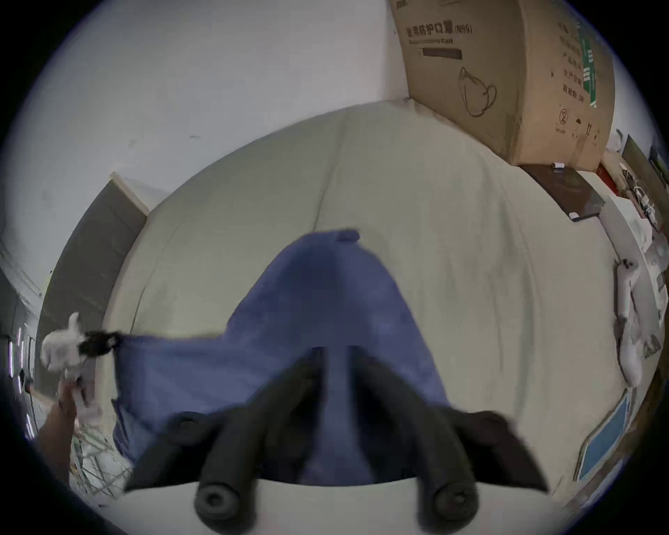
Does pixel x=360, y=148 fall at a range of less than 8 inches from the camera?
[1] Yes [2] No
Answer: [2]
Which is nearer in depth, pixel x=270, y=209 or pixel x=367, y=210?
[1] pixel x=270, y=209 [2] pixel x=367, y=210
Answer: [2]
At what distance from the camera does pixel x=213, y=145 appear?
[1] 126.1 inches [2] 57.5 inches [3] 26.2 inches
Answer: [3]
Find the distance between pixel x=307, y=216 and the camera.
[1] 20.0 inches [2] 11.8 inches
Answer: [2]
What is the depth value of pixel x=325, y=230?
[1] 6.3 inches [2] 3.7 inches [3] 10.8 inches
Answer: [3]
Depth reading at pixel x=194, y=302?
[1] 6.1 inches [2] 11.0 inches
Answer: [2]
If I drew a straight line from pixel x=325, y=230 to pixel x=367, y=210, how long would it be?
[1] 2.6 inches [2] 0.7 inches [3] 0.4 inches [4] 1.4 inches
Answer: [1]
